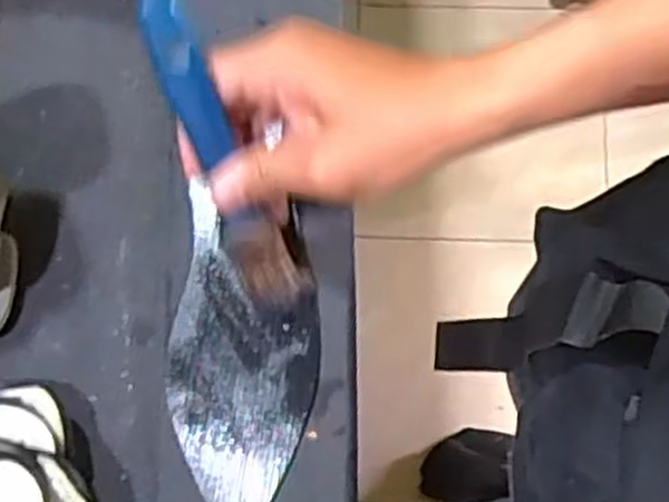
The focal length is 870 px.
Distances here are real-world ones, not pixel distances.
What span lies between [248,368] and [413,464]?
33.19 inches

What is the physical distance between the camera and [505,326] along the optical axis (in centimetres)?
57.5

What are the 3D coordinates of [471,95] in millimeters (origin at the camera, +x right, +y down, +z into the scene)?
(59, -67, 372)

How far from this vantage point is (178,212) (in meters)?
0.471

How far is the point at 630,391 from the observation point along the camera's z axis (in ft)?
1.283

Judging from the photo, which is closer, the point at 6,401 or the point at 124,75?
the point at 6,401

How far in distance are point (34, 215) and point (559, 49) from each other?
280 mm

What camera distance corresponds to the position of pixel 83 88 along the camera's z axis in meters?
0.483

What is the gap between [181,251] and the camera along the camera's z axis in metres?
0.466

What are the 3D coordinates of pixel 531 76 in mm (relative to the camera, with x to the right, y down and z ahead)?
(84, -74, 368)

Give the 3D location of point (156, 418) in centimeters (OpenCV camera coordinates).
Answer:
(-8.8, 8.3, 43.7)

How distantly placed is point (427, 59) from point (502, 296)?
885 mm

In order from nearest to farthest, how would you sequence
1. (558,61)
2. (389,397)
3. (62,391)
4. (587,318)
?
(558,61) < (587,318) < (62,391) < (389,397)

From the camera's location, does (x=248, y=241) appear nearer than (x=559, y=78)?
No

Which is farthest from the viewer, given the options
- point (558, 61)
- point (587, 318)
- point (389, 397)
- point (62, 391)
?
point (389, 397)

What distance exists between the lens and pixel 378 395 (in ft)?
4.087

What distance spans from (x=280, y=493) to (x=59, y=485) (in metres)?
0.104

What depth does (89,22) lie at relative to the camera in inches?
19.41

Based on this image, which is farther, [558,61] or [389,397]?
[389,397]

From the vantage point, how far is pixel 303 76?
37.3 cm

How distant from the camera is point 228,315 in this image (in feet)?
1.478

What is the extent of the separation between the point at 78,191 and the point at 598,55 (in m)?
0.273
